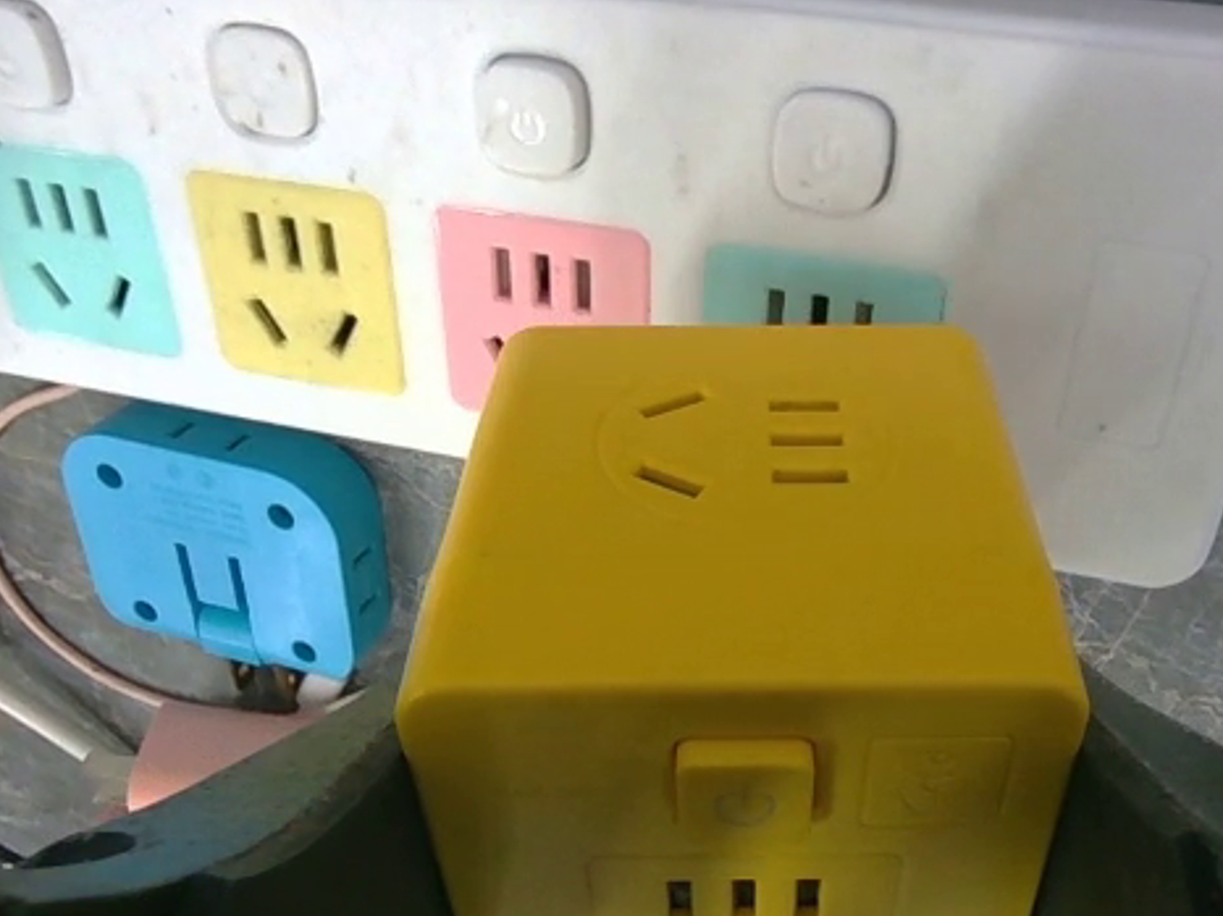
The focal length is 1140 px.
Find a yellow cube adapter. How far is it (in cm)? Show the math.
Location: (738, 709)
Opposite edges: (405, 682), (1079, 676)
Size in pixels = sqrt((1079 - 405)^2 + (682 - 676)^2) = 674 px
Real size: about 5.6 cm
Depth = focal length * real size / size in pixels = 1140 * 5.6 / 674 = 9.5 cm
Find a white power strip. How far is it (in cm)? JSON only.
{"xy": [599, 135], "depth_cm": 15.4}
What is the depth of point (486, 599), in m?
0.10
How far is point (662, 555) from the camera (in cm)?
10.4
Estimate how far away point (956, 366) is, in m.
0.13
